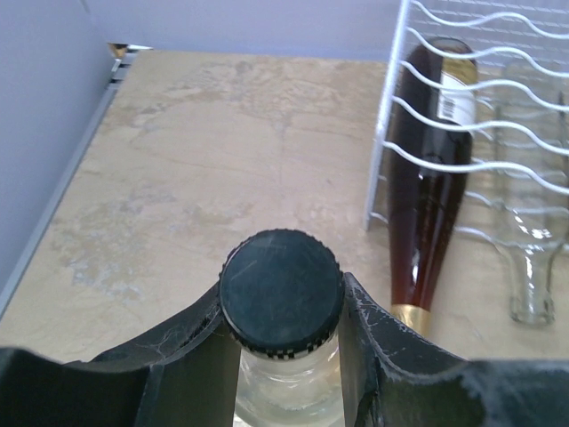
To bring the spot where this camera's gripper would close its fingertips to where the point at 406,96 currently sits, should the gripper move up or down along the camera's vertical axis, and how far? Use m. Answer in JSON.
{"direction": "up", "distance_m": 0.129}

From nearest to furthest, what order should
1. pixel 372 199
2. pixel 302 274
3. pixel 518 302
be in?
pixel 302 274
pixel 518 302
pixel 372 199

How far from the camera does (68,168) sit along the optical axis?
46.7cm

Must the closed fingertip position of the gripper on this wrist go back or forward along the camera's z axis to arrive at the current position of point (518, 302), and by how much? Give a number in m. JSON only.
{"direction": "forward", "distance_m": 0.125}

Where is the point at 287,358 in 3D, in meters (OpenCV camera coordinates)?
(0.001, 0.035, 0.093)

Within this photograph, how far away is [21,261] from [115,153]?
148mm

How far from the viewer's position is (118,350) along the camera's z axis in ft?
0.260

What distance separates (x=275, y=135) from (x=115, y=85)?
0.250 meters

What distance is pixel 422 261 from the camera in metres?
0.287

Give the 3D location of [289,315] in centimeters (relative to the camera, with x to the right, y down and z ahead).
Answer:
(0.1, 2.4, 9.1)

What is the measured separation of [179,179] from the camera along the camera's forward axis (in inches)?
16.49

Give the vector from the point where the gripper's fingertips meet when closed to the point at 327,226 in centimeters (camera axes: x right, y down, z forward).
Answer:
(3.9, -1.4, 22.2)

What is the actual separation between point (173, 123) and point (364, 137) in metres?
0.223

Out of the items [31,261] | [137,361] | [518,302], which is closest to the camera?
[137,361]

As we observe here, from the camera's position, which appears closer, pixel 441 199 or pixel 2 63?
pixel 441 199

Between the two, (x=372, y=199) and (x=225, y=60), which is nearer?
(x=372, y=199)

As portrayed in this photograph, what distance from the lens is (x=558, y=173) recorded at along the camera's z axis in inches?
12.06

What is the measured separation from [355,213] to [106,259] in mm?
247

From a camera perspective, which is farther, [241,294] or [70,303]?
[70,303]

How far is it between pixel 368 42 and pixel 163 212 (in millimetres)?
309

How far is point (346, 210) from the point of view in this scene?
37.6 cm

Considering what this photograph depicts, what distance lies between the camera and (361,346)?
7.9cm

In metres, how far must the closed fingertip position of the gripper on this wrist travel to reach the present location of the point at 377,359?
0.082

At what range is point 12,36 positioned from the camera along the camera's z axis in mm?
410

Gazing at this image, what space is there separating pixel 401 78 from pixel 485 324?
0.743ft

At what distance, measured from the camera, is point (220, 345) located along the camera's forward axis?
0.101 metres

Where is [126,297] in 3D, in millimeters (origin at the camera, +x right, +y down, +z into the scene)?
(-145, 78, 361)
